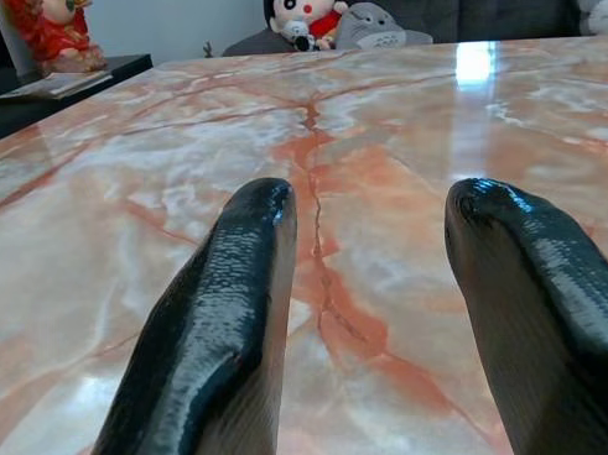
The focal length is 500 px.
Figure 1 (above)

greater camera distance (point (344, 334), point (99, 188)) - point (99, 188)
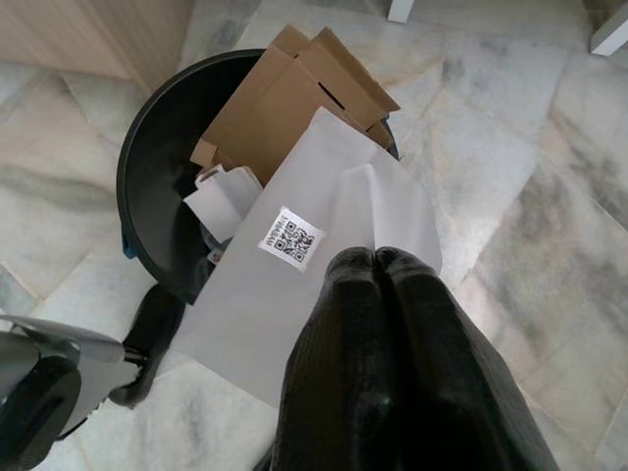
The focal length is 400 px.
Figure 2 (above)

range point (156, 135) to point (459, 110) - 55.4cm
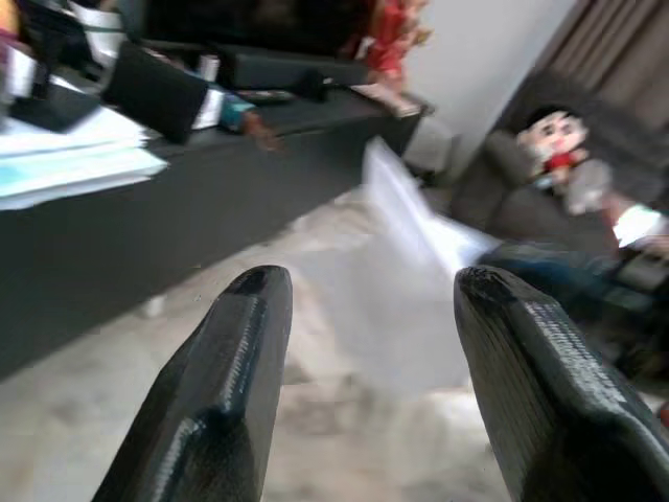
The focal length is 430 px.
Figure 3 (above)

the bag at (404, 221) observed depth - 15.0cm
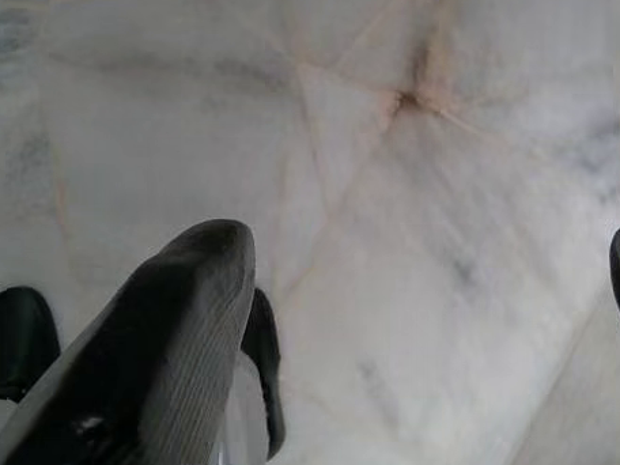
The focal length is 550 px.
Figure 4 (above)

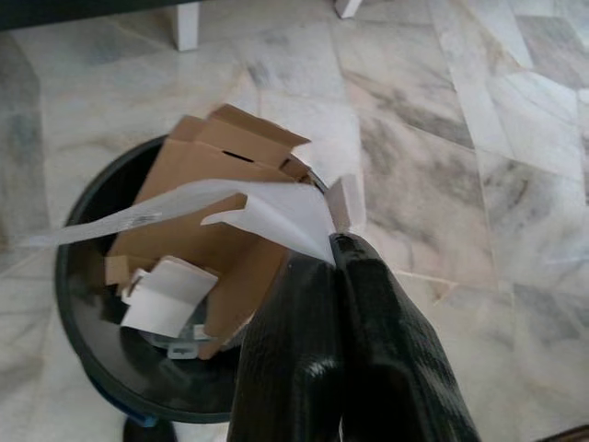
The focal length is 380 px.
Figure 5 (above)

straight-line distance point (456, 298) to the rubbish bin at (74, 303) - 71.5cm
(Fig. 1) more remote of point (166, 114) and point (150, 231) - point (166, 114)
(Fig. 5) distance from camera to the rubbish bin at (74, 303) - 31.6cm
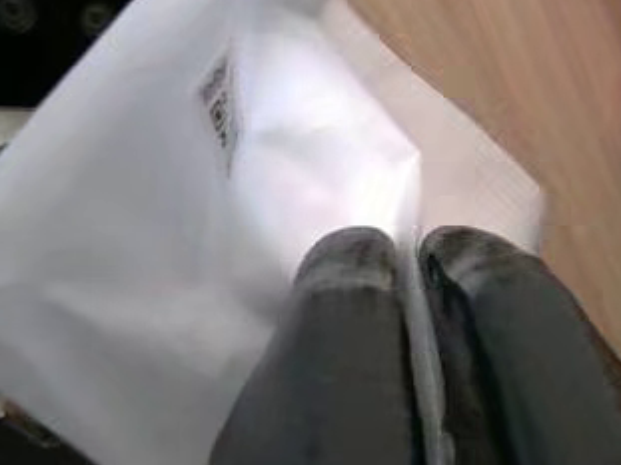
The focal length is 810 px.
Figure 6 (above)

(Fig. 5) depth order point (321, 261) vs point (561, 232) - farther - point (561, 232)
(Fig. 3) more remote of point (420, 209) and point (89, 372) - point (89, 372)
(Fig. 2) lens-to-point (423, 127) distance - 73.0cm
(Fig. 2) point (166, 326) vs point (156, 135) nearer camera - point (156, 135)
